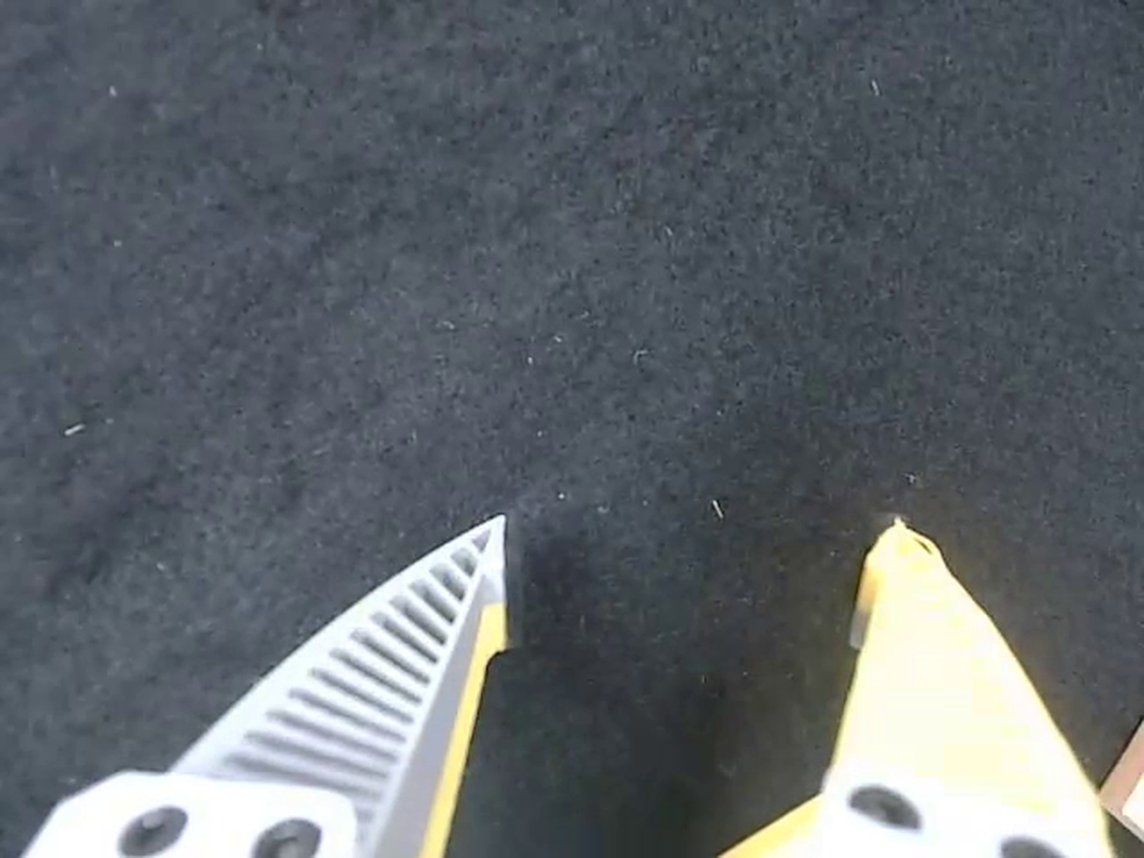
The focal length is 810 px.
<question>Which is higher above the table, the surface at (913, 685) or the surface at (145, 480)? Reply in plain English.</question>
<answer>Of the surface at (913, 685) and the surface at (145, 480), the surface at (913, 685) is higher.</answer>
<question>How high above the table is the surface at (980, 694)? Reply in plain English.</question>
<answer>The surface at (980, 694) is 2.7 inches above the table.</answer>
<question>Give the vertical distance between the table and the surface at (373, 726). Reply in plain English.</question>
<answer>Measured up from the table, the surface at (373, 726) is at 2.2 inches.</answer>
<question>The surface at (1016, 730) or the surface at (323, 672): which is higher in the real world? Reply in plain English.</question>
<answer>Of the surface at (1016, 730) and the surface at (323, 672), the surface at (1016, 730) is higher.</answer>
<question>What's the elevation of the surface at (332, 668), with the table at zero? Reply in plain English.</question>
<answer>Measured up from the table, the surface at (332, 668) is at 1.9 inches.</answer>
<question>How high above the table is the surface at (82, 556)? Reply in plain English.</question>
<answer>The surface at (82, 556) is 0.0 inches above the table.</answer>
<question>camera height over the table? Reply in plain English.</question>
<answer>The lens's height over the table is 5.8 inches.</answer>
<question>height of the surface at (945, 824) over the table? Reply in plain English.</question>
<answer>The surface at (945, 824) is 3.4 inches above the table.</answer>
